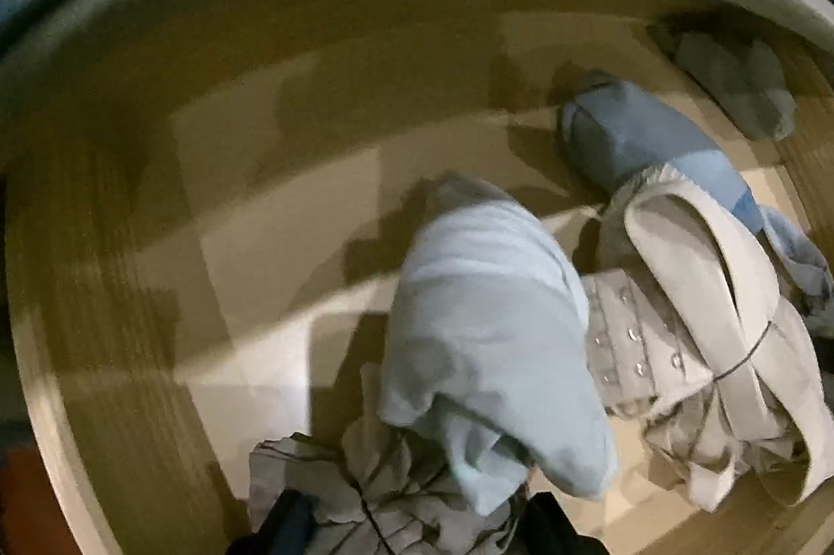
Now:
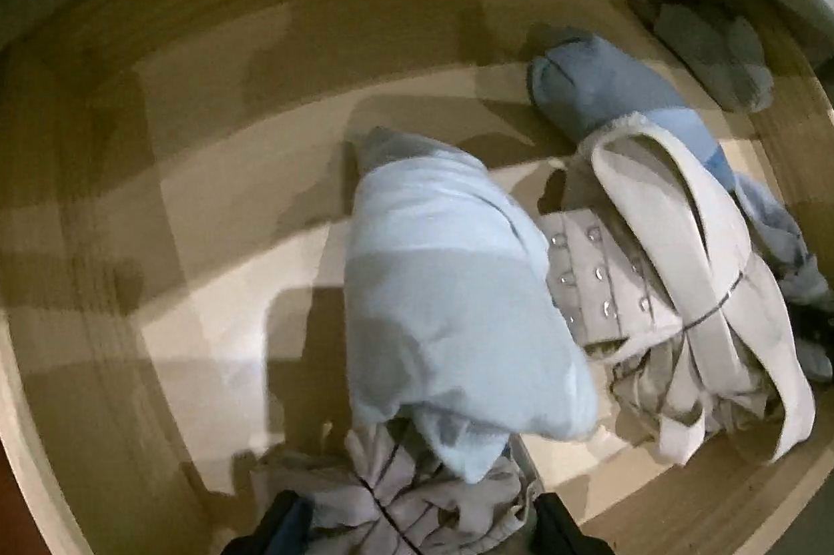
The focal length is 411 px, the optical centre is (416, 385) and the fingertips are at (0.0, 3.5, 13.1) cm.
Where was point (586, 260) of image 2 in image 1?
[619, 320]
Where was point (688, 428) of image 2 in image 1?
[717, 474]
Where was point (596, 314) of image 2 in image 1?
[631, 373]
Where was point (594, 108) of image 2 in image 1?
[624, 156]
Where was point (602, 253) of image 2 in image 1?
[634, 313]
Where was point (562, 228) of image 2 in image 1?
[596, 289]
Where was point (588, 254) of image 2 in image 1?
[621, 314]
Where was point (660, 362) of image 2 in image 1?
[692, 412]
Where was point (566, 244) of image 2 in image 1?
[599, 305]
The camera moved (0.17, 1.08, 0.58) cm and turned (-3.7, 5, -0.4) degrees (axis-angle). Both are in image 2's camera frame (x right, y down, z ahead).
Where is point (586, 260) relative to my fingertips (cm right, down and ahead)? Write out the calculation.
Match in image 1: (619, 320)
Lens distortion: too large to triangulate
Estimated depth ≈ 11.8 cm
Right of the camera ≈ 5.4 cm
Down from the camera ≈ -4.0 cm
Offset = (right, down, depth) − fingertips = (5.4, -4.0, 11.8) − (0.0, 3.5, 13.1) = (5.4, -7.5, -1.3) cm
Is that point where the fingertips would close? no
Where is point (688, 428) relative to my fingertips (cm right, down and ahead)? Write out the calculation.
Match in image 1: (717, 474)
Lens distortion: too large to triangulate
Estimated depth ≈ 13.0 cm
Right of the camera ≈ 10.2 cm
Down from the camera ≈ 1.6 cm
Offset = (right, down, depth) − fingertips = (10.2, 1.6, 13.0) − (0.0, 3.5, 13.1) = (10.2, -1.9, -0.1) cm
Is that point where the fingertips would close? no
